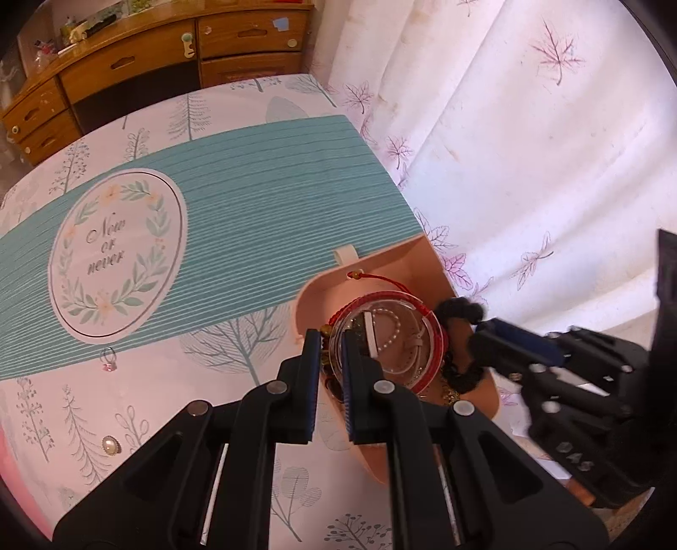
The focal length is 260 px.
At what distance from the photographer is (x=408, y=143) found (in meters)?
0.445

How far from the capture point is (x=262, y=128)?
0.294 m

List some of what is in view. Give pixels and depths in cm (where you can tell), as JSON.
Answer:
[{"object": "red cord bracelet", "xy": [436, 339]}, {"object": "pearl earring", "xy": [111, 445]}, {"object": "teal tablecloth", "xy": [254, 191], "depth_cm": 25.5}, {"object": "wooden desk", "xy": [169, 55]}, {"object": "small ring", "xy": [109, 358]}, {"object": "open peach jewelry box", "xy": [381, 265]}]

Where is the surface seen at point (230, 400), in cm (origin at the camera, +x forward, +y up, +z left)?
(17.7, -10.8, 8.1)

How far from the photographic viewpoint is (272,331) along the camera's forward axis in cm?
20.7

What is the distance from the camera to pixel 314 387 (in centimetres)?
8.0

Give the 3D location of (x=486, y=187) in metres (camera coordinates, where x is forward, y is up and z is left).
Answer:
(0.291, 0.106, -0.207)

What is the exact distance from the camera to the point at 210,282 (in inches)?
8.29

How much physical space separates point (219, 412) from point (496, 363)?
0.475 ft

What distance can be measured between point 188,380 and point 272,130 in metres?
0.298

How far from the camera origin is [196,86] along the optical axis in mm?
624

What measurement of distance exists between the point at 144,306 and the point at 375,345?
0.201 m

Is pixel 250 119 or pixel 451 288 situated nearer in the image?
pixel 451 288

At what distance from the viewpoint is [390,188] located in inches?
11.52

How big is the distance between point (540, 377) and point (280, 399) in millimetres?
123

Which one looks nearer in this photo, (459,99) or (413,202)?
(459,99)

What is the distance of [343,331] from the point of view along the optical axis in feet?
0.416

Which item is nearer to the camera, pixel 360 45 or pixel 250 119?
pixel 250 119
